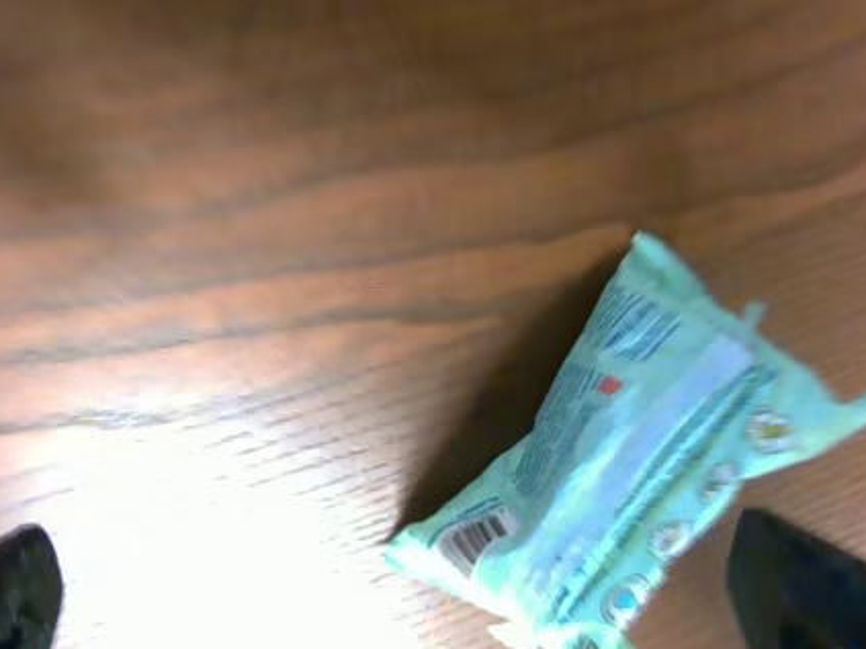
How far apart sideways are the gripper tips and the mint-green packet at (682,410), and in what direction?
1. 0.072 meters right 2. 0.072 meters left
1. 0.072 meters right
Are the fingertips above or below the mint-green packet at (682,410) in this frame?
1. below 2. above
1. below
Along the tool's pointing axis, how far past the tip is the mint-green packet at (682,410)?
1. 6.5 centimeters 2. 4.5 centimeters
1. 6.5 centimeters
